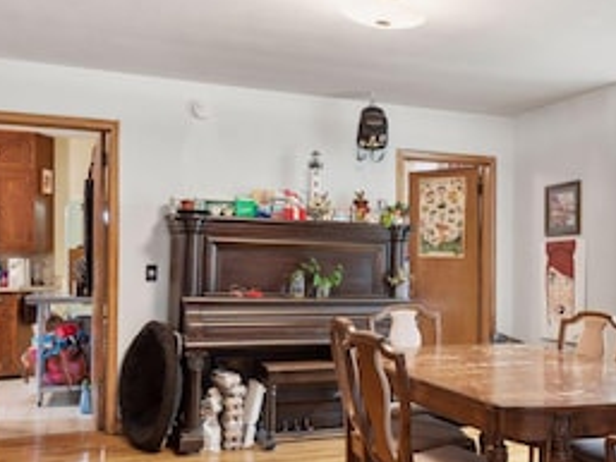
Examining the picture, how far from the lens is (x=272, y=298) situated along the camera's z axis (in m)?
5.51

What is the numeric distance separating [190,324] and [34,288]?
3.89m

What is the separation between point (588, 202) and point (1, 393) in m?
5.28

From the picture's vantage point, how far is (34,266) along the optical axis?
8779mm

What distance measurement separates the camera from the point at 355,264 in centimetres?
603

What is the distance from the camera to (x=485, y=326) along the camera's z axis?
20.8 feet

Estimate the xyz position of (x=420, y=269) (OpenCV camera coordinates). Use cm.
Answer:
(92, 31, 635)

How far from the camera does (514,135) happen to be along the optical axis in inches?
257

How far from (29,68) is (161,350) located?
198 cm

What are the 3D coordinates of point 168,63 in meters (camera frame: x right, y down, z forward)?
(-0.83, -1.05, 5.31)

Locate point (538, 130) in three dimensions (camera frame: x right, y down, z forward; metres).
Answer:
(1.85, -0.82, 6.19)

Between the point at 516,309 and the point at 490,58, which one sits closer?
the point at 490,58

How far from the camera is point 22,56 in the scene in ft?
17.6

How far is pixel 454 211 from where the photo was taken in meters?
6.38

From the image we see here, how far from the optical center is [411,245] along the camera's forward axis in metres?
6.30

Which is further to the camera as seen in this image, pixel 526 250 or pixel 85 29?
pixel 526 250

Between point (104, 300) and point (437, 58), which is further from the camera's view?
point (104, 300)

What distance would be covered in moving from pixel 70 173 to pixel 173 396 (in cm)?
432

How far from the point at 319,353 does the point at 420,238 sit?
1.31 meters

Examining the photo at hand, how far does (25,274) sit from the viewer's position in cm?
862

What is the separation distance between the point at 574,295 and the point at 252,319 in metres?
2.32
